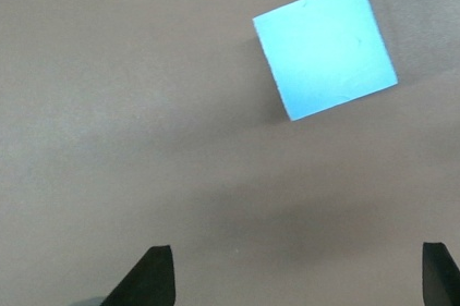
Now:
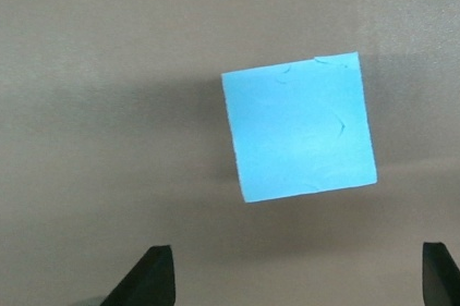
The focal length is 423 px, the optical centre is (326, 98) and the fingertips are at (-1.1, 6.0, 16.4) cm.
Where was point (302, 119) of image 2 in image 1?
[325, 42]
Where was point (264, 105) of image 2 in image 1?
[291, 36]
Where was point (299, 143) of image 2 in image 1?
[325, 62]
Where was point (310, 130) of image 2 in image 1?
[332, 50]
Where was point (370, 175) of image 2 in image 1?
[390, 78]
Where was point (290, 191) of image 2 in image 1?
[326, 104]
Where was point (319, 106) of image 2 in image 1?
[336, 28]
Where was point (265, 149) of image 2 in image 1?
[299, 73]
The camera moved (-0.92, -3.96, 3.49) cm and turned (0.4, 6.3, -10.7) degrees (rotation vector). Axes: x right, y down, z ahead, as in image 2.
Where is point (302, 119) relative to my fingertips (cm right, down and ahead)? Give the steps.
Same point in image 1: (325, 42)
Lens distortion: small
With the camera's turn undone = (325, 42) rotated by (-0.4, -6.3, 10.7) degrees = (289, 41)
Shift in y = 41 − 119 = -78 px
Pixels from centre = 41 − 98 = -57 px
Depth = (focal length × move down − pixels from centre × move ahead) ÷ shift = (423 × (-3.96) − (-57) × 3.49) ÷ (-78) = (-1675.08 − (-198.93)) ÷ (-78) = -1476.15 ÷ (-78) = 18.9 cm
Right of the camera = (x − centre x) × depth ÷ focal length = (302 − 326) × 18.9 ÷ 423 = -1.1 cm
Down from the camera = (y − centre y) × depth ÷ focal length = (119 − 98) × 18.9 ÷ 423 = 0.9 cm
Offset = (right, down, depth) − fingertips = (-1.1, 0.9, 18.9) − (-1.1, 6.0, 16.4) = (0.0, -5.1, 2.5) cm
Between the fingers? no
